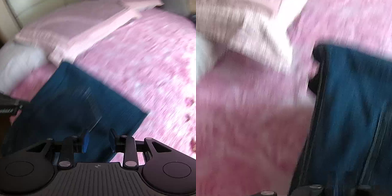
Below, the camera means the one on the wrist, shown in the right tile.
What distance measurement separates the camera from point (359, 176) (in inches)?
6.45

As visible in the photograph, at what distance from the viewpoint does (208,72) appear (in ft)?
1.44

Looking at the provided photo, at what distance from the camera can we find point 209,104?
401 mm

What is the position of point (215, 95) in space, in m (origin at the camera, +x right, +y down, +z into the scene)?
(-0.153, -0.009, 0.412)

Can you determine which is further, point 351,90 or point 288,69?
point 288,69

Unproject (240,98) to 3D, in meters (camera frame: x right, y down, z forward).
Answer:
(-0.097, 0.000, 0.398)

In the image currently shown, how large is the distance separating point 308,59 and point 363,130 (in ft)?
0.82

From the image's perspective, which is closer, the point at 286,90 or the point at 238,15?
the point at 238,15

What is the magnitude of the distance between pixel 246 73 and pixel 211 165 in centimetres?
18.3

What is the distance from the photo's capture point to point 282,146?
0.34 m

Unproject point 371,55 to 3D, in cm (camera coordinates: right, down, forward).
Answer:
(8.3, -4.8, 23.0)

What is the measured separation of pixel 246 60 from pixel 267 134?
0.560 ft

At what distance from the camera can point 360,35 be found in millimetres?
425

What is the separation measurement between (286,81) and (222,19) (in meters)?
0.16

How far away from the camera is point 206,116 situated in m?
0.39

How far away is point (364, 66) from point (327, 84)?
45 mm

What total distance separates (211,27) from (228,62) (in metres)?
0.11

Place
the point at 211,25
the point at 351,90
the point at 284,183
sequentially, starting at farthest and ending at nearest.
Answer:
the point at 211,25 > the point at 284,183 > the point at 351,90

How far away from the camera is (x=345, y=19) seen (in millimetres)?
453

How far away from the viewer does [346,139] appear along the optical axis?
186 millimetres

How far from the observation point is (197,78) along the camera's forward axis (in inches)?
15.54

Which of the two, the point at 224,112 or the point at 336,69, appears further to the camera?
the point at 224,112

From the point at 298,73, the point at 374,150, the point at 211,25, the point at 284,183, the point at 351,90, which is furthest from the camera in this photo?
the point at 298,73
